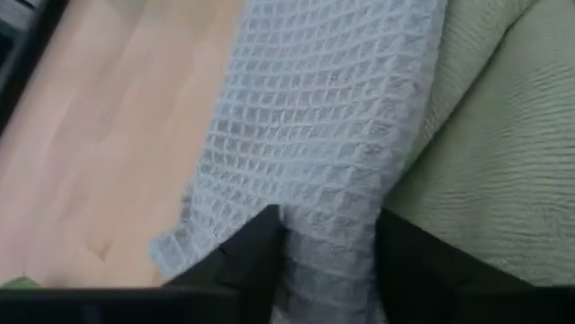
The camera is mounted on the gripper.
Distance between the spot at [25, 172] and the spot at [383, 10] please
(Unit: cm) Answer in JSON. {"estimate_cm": 33.7}
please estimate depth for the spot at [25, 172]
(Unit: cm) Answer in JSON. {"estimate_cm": 30.2}
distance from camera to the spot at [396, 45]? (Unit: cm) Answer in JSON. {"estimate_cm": 10.2}
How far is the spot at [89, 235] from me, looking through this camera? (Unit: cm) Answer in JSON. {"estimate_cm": 22.4}
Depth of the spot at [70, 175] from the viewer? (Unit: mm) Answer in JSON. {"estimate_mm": 260}
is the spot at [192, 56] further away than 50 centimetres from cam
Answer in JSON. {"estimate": false}
